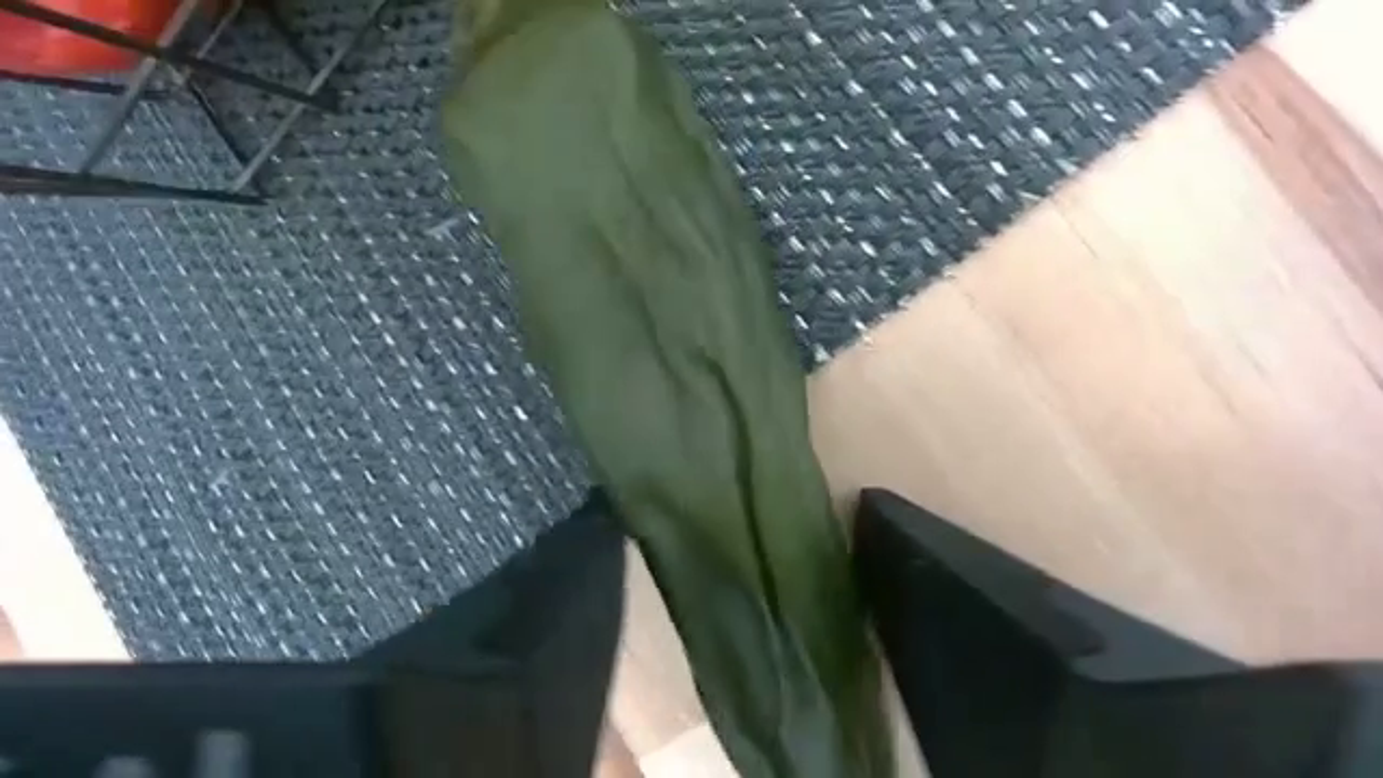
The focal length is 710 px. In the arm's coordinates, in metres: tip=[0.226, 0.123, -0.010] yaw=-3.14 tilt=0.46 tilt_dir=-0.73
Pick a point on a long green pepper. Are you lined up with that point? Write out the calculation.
Long green pepper: at (651, 368)
Spot straight below the gripper: (749, 513)
Error right in the picture ≈ -0.013 m
Error up in the picture ≈ 0.022 m
Picture right, in the arm's axes = (cos(yaw), sin(yaw)) = (cos(-3.14), sin(-3.14)) = (-1.000, -0.002)
Picture up, in the arm's axes = (-sin(yaw), cos(yaw)) = (0.002, -1.000)
Move = error right * picture right + error up * picture up = -0.013 * (-1.000, -0.002) + 0.022 * (0.002, -1.000) = (0.013, -0.022) m
New position = tip + move = (0.226, 0.123) + (0.013, -0.022) = (0.239, 0.101) m
Length of the move = sqrt(0.013^2 + (-0.022)^2) = 0.026 m
Lined up (within 0.02 m)? 0.026 >= 0.02, so no
